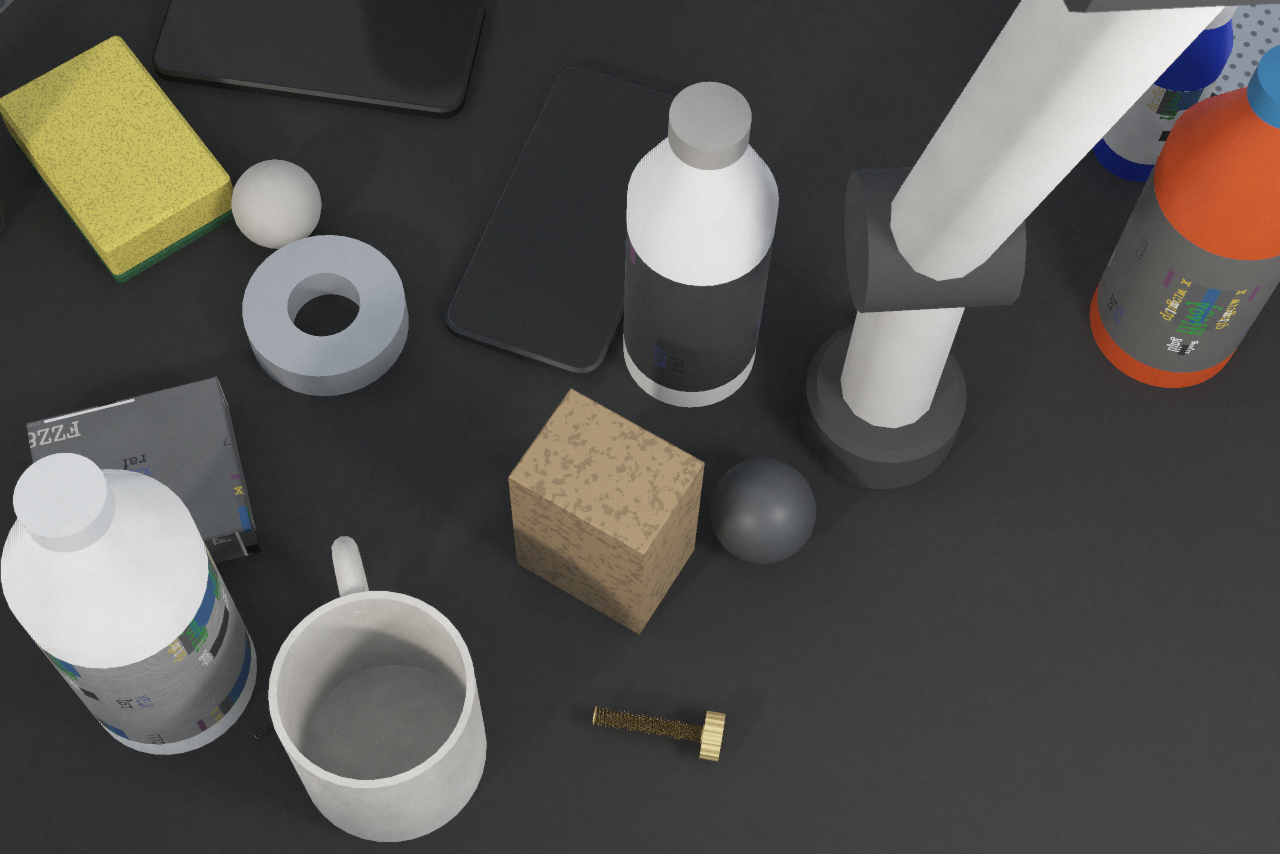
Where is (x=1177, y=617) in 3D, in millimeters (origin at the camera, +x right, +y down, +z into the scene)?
(226, 80, 803)

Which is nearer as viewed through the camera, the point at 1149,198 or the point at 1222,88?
the point at 1149,198

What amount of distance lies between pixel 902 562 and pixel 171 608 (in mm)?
313

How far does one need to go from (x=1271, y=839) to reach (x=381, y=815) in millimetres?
353

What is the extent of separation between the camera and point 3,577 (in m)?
0.663

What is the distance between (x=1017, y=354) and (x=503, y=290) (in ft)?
0.762

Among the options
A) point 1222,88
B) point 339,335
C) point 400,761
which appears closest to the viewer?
point 400,761

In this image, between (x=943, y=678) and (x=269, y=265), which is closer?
(x=943, y=678)

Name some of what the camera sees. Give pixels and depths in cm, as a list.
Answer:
- bottle [698, 251]: 72.6 cm

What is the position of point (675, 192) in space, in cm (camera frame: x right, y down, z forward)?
(1.3, -8.8, 71.3)

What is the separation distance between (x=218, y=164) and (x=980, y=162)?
419 mm

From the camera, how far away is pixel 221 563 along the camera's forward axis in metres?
0.805

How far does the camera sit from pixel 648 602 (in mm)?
775

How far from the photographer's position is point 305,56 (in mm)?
909

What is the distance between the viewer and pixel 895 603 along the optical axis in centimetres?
80.3

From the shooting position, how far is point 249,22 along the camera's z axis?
917 millimetres

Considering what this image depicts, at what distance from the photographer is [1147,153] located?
34.48 inches

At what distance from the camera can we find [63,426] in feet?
2.629
